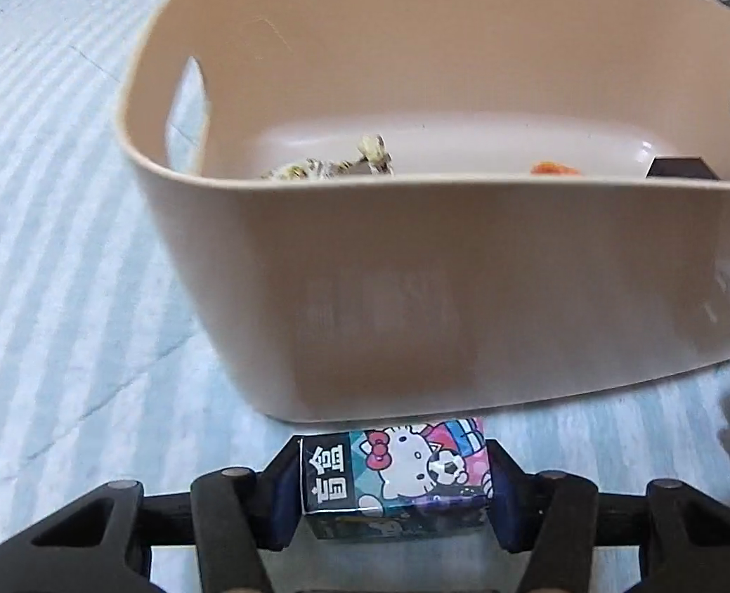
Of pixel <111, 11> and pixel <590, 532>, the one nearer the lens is pixel <590, 532>.
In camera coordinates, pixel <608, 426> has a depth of 17.9 centimetres.
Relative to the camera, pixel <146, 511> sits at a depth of 8.7 centimetres.
